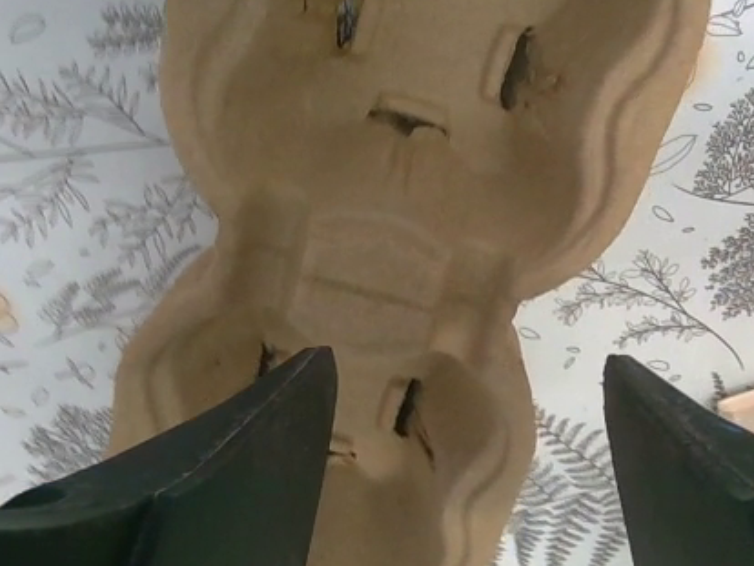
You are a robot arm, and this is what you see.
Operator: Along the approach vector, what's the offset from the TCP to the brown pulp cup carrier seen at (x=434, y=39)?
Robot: About 0.084 meters, forward only.
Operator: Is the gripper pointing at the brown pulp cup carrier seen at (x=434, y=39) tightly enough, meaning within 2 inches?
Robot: yes
